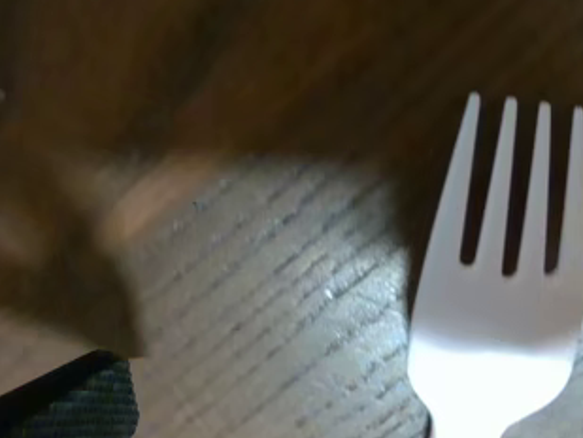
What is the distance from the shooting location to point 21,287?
0.359 feet

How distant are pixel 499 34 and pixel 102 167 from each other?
61 millimetres

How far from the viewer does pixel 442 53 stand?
0.08m

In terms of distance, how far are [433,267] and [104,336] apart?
0.06 meters

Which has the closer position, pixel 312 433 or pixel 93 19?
pixel 93 19

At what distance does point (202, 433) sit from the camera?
11.9cm

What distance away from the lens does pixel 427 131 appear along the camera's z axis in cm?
8.7

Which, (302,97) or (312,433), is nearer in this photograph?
(302,97)

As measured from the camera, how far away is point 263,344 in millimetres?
108

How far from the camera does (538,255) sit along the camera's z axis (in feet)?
0.30

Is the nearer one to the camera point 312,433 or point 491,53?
point 491,53

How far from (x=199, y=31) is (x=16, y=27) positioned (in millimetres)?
25

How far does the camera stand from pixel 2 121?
0.318ft

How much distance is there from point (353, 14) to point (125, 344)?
2.66 inches

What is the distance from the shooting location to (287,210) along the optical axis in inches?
3.78

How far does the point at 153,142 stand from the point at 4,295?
0.127 feet

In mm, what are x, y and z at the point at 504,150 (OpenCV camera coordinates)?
(31, -10, 86)

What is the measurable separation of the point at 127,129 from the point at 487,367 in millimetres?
68

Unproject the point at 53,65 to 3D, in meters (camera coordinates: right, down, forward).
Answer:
(-0.032, -0.022, 0.092)

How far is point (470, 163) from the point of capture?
88 millimetres

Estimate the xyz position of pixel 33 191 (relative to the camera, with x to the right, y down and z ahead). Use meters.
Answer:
(-0.038, -0.004, 0.101)
